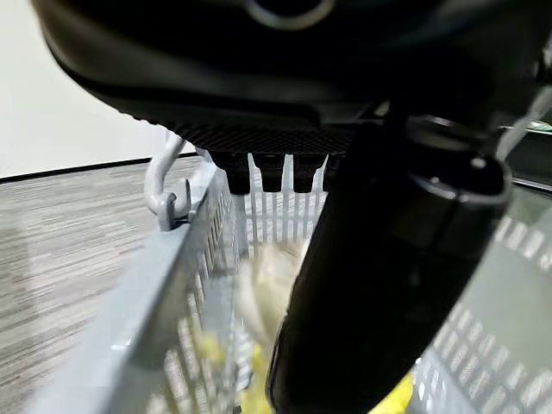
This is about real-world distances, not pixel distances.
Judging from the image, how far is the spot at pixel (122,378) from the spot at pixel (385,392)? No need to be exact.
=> Approx. 8 centimeters
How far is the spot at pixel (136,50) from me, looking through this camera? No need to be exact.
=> Approx. 5 centimeters
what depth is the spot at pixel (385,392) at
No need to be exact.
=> Approx. 7 centimeters
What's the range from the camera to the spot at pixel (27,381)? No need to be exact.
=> Approx. 67 centimeters
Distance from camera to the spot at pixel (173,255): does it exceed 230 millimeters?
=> No
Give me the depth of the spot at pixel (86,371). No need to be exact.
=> Approx. 7 centimeters
